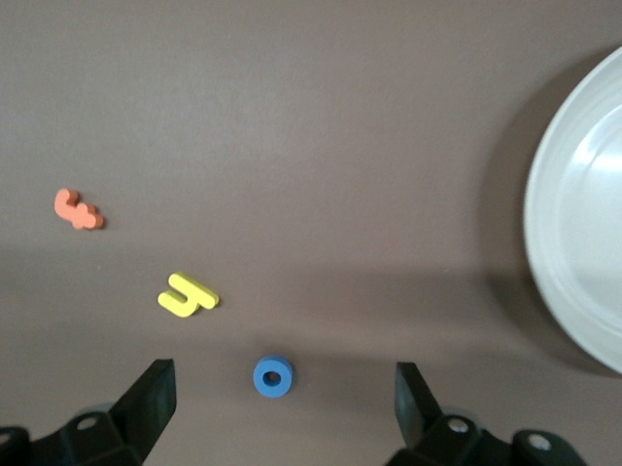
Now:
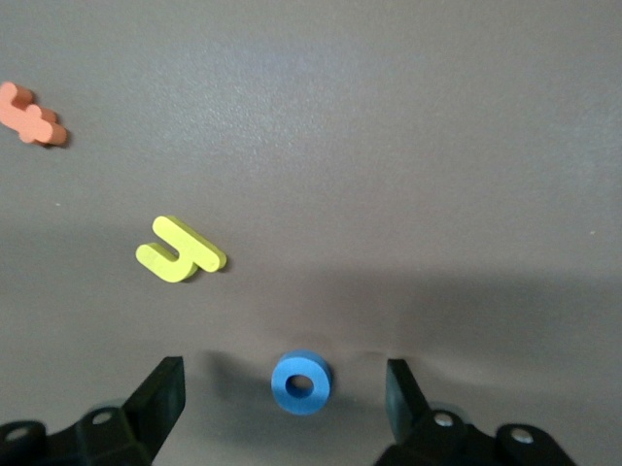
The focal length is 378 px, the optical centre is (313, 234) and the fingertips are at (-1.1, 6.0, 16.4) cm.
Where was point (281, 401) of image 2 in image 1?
[260, 389]
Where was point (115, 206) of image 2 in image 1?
[140, 266]
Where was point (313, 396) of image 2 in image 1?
[281, 385]
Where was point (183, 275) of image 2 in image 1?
[190, 311]
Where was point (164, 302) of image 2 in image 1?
[177, 329]
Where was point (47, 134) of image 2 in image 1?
[91, 222]
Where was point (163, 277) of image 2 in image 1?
[177, 313]
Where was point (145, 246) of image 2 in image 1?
[163, 293]
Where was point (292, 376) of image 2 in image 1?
[267, 372]
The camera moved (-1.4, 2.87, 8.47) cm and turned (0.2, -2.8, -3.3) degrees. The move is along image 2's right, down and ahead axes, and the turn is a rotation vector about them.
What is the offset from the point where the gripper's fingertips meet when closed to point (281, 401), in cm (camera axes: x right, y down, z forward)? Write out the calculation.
Same point in image 1: (260, 389)
Lens distortion: small
Without the rotation = (260, 389) rotated by (-0.2, 2.8, 3.3) degrees = (270, 387)
Shift in y = 387 - 401 = -14 px
Pixels from centre = 387 - 234 = 153 px
Depth = (focal length * move down - pixels from centre * move ahead) / shift = (378 * 2.87 - 153 * 8.47) / (-14) = (1084.86 - 1295.91) / (-14) = -211.05 / (-14) = 15.1 cm
Right of the camera = (x - centre x) * depth / focal length = (281 - 313) * 15.1 / 378 = -1.3 cm
Down from the camera = (y - centre y) * depth / focal length = (401 - 234) * 15.1 / 378 = 6.7 cm
From the fingertips = (right, down, depth) - fingertips = (-1.3, 6.7, 15.1) - (-1.1, 6.0, 16.4) = (-0.2, 0.7, -1.3) cm
If I closed now, would that point be between the fingertips? yes
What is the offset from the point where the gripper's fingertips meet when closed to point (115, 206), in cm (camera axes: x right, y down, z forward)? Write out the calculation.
Same point in image 1: (140, 266)
Lens distortion: small
Without the rotation = (140, 266) rotated by (-0.2, 2.8, 3.3) degrees = (160, 257)
Shift in y = 257 - 206 = 51 px
Pixels from centre = 257 - 234 = 23 px
Depth = (focal length * move down - pixels from centre * move ahead) / shift = (378 * 2.87 - 23 * 8.47) / 51 = (1084.86 - 194.81) / 51 = 890.05 / 51 = 17.5 cm
Right of the camera = (x - centre x) * depth / focal length = (115 - 313) * 17.5 / 378 = -9.2 cm
Down from the camera = (y - centre y) * depth / focal length = (206 - 234) * 17.5 / 378 = -1.3 cm
From the fingertips = (right, down, depth) - fingertips = (-9.2, -1.3, 17.5) - (-1.1, 6.0, 16.4) = (-8.1, -7.3, 1.1) cm
If I closed now, would that point be between the fingertips? no
